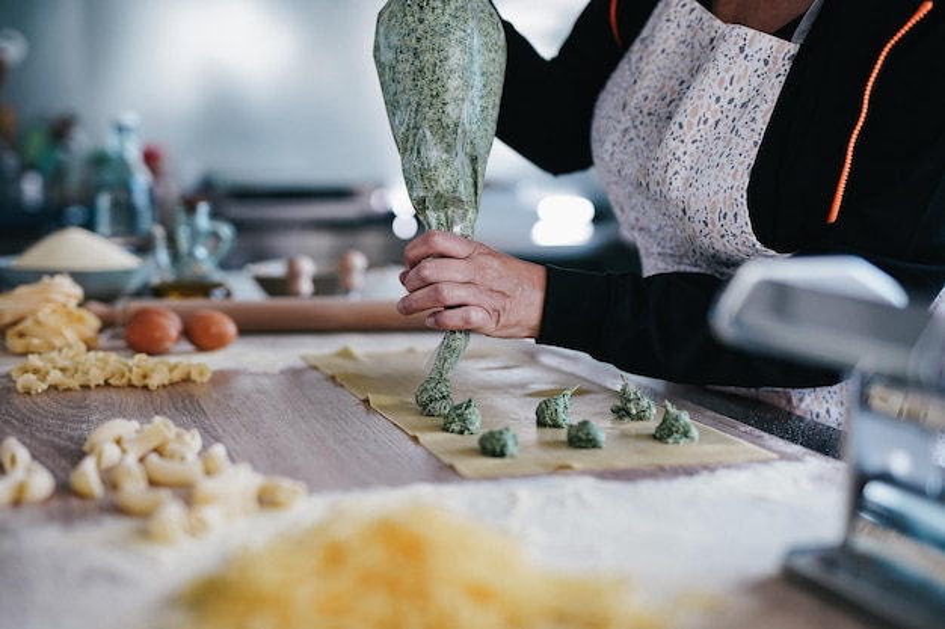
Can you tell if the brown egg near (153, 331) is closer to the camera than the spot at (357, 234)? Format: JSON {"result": true}
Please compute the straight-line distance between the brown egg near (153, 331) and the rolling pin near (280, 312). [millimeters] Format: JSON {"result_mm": 167}
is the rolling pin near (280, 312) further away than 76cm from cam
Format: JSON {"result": true}
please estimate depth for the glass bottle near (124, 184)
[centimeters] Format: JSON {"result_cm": 246.5}
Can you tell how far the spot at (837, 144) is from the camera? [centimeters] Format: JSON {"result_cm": 129.4}
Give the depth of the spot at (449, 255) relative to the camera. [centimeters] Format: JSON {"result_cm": 128.3}
